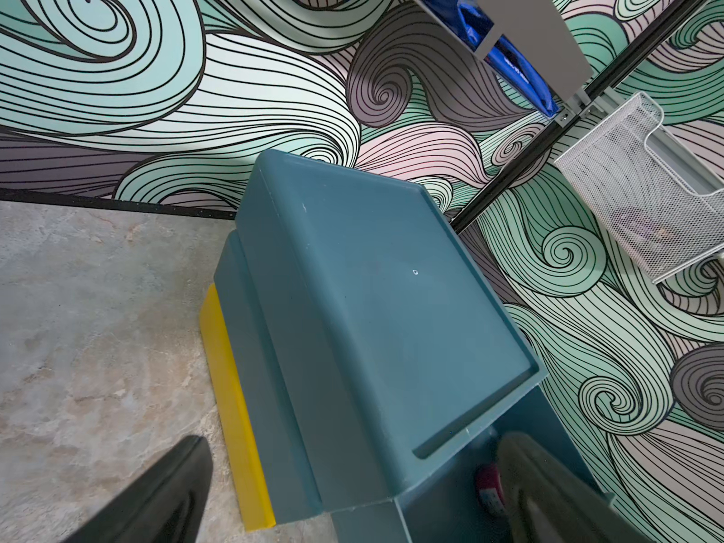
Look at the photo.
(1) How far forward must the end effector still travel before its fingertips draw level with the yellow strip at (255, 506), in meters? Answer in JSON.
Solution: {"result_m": 0.081}
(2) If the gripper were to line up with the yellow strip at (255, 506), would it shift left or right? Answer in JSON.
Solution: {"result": "left"}
